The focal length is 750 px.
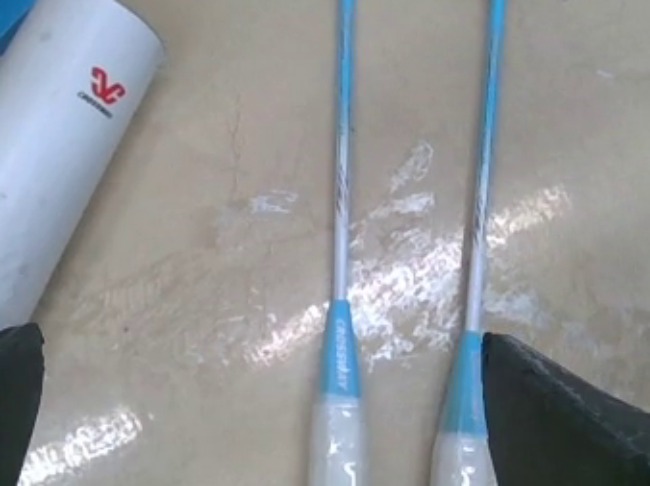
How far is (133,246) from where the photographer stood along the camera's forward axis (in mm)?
370

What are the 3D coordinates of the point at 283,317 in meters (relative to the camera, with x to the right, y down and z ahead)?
(-0.020, 0.036, 0.365)

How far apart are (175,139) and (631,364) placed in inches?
9.92

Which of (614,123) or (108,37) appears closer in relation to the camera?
(108,37)

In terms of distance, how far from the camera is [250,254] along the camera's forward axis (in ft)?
1.22

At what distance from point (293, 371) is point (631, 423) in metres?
0.27

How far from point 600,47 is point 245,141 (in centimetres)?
20.0

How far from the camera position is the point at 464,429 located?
13.12 inches

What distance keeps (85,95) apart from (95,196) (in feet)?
0.21

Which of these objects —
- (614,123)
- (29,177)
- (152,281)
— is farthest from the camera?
(614,123)

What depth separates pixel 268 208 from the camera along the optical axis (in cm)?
37.8

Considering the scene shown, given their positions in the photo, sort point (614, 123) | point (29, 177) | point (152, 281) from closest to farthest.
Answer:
1. point (29, 177)
2. point (152, 281)
3. point (614, 123)

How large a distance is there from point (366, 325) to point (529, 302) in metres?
0.08

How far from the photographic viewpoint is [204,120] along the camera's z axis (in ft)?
1.27

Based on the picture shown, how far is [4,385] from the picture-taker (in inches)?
4.92

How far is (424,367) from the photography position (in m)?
0.36

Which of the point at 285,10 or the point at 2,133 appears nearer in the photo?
the point at 2,133

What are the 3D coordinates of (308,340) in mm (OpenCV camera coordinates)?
(-8, 47, 363)

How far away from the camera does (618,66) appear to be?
0.41 m

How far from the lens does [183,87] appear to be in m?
0.39

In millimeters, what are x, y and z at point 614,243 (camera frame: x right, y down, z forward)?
(145, 0, 381)

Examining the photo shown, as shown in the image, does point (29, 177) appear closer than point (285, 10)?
Yes

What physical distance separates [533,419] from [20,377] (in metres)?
0.09
